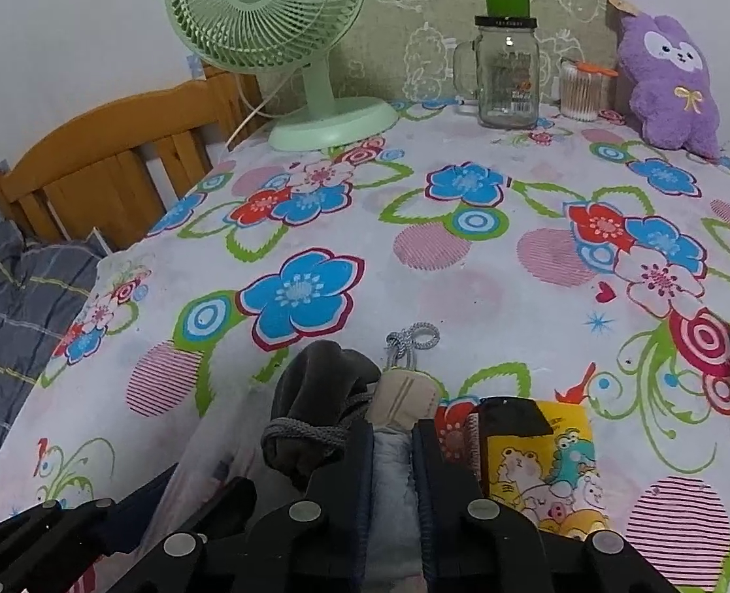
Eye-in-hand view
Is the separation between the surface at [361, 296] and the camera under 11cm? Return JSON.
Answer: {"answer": false}
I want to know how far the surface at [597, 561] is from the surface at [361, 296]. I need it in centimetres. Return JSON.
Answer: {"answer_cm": 20.8}
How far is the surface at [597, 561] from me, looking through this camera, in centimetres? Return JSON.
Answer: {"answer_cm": 5.4}
